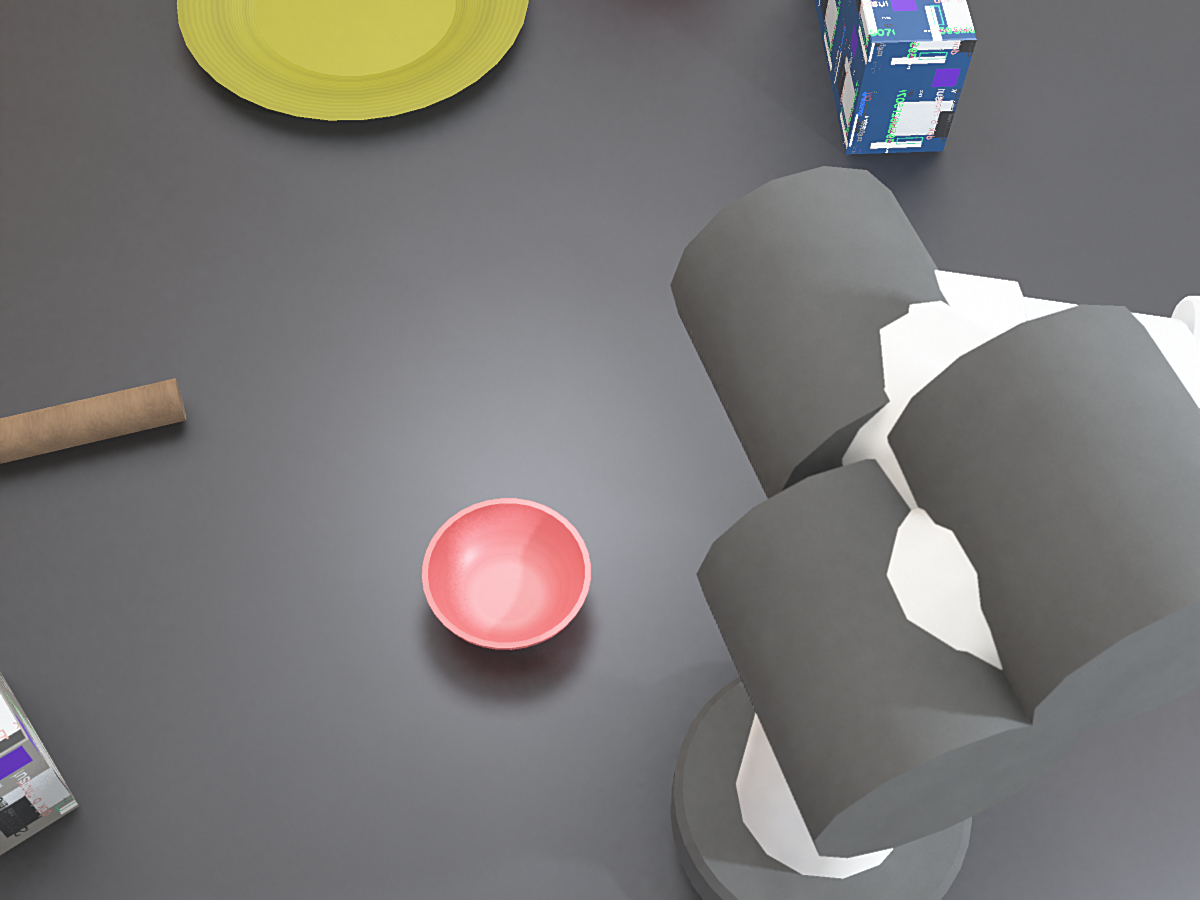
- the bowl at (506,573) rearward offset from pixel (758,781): 15.2 centimetres
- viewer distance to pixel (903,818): 60.7 centimetres
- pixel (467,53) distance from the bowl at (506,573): 38.9 centimetres
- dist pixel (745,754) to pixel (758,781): 2.4 centimetres
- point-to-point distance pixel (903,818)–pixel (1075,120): 60.4 centimetres
